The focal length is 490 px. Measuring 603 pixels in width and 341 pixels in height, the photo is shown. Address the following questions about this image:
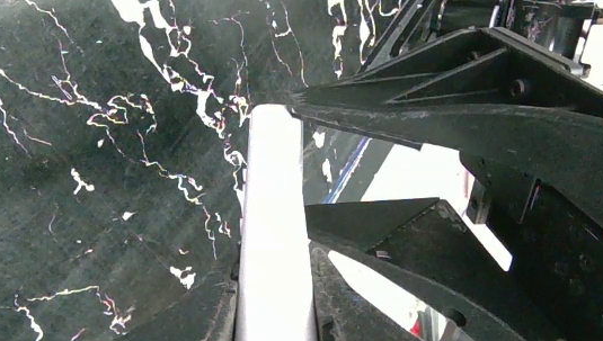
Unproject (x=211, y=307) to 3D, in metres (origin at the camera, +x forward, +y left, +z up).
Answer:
(0.094, 0.018, -0.027)

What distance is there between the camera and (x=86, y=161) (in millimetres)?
216

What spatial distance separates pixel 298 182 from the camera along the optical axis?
142mm

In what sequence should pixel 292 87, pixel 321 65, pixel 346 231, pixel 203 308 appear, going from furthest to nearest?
pixel 321 65
pixel 292 87
pixel 346 231
pixel 203 308

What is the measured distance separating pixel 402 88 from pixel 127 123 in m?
0.129

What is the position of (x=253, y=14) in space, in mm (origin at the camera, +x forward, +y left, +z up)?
(285, 28, 90)

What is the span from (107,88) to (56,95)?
24 millimetres

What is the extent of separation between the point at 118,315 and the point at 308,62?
0.207 meters

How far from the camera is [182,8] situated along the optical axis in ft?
0.786

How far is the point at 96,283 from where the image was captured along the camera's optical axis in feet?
0.779

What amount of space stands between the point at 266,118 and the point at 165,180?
0.346 ft

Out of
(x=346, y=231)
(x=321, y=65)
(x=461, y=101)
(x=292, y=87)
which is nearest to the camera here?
(x=461, y=101)

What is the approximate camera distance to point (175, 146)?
26.0cm

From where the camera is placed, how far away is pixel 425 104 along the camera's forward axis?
0.171 m

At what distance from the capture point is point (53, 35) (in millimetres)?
188

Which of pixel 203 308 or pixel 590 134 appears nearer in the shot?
pixel 203 308

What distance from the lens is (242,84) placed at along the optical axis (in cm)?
29.4

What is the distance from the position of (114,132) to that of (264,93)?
0.373ft

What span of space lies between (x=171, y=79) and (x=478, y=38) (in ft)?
0.474

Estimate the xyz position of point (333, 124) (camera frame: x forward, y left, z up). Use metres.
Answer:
(0.176, -0.011, 0.016)

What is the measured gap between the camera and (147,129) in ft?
0.791

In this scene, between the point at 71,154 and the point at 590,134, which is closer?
the point at 590,134

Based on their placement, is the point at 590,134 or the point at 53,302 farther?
the point at 53,302
